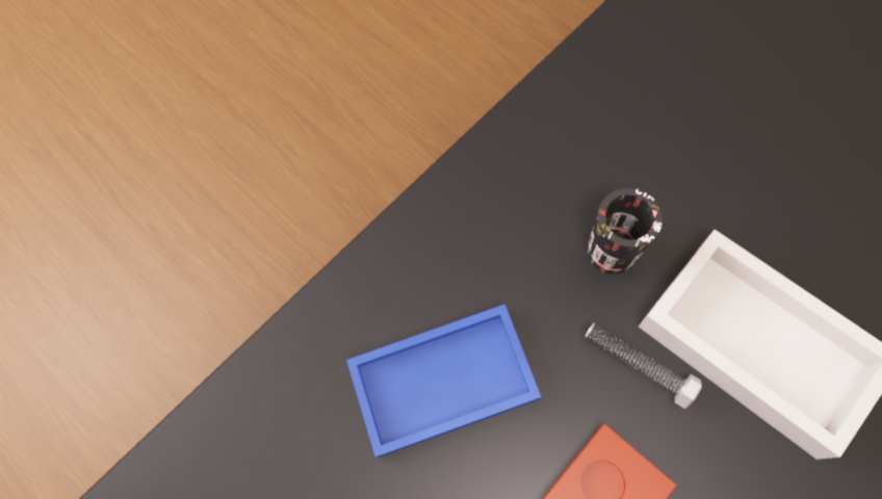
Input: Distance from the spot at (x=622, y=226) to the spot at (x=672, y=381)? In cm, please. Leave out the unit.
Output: 11
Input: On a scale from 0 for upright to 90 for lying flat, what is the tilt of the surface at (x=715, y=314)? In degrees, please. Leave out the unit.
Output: 90
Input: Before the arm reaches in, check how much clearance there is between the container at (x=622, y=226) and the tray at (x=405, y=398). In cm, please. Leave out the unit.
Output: 7
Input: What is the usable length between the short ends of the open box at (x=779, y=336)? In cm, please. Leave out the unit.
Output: 12
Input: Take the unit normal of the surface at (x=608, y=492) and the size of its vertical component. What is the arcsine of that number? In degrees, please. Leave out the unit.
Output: 90
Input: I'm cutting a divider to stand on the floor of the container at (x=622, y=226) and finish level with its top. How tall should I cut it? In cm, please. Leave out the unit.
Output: 6
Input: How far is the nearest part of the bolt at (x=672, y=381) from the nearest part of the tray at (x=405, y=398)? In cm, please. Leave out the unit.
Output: 4
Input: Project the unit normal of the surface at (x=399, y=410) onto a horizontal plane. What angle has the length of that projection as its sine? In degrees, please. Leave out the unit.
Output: 0
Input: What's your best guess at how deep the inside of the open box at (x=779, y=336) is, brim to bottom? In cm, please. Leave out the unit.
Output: 2
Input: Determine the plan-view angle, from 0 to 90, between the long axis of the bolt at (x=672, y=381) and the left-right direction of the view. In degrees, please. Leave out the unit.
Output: 35
